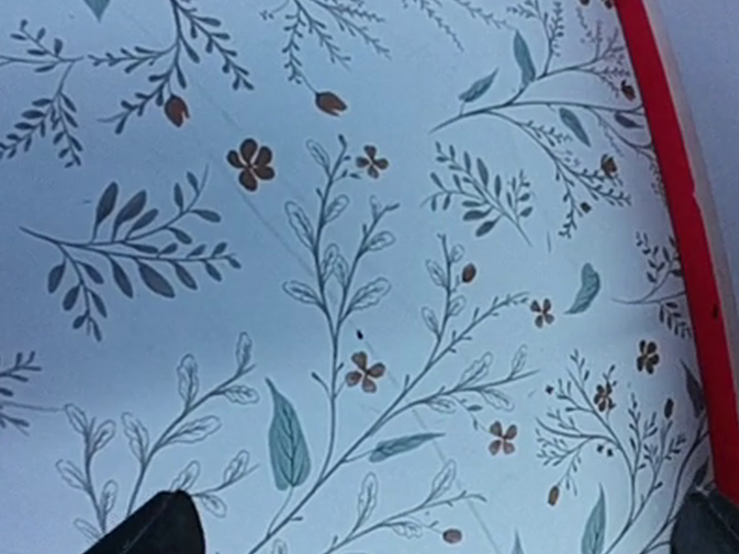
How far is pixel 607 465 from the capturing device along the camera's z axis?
0.26 m

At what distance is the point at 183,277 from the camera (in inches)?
7.49

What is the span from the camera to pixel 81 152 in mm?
180

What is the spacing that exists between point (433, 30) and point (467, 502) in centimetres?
18.9

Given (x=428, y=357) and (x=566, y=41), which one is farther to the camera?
(x=566, y=41)

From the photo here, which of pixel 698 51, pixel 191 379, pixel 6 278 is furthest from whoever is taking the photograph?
pixel 698 51

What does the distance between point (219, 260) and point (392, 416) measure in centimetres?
7.8

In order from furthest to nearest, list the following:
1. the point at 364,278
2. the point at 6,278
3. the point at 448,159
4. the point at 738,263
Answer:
the point at 738,263
the point at 448,159
the point at 364,278
the point at 6,278

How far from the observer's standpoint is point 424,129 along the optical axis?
0.791ft

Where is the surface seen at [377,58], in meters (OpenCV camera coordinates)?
(0.002, -0.084, 0.237)

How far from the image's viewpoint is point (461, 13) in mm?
261

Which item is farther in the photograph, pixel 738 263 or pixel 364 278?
pixel 738 263

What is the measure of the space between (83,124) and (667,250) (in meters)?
0.27

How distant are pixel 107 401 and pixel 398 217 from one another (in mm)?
118

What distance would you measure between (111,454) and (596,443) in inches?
7.47

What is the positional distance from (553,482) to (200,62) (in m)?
0.21

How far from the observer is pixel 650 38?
30.0 centimetres

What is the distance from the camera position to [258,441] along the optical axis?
192 mm

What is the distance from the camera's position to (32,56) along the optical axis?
0.578 feet

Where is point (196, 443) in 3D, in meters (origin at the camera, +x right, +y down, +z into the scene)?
(-0.052, 0.050, 0.183)

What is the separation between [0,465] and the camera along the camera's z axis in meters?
0.16

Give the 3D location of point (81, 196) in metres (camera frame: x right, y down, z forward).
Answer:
(-0.088, -0.022, 0.179)

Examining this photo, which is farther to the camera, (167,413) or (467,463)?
(467,463)
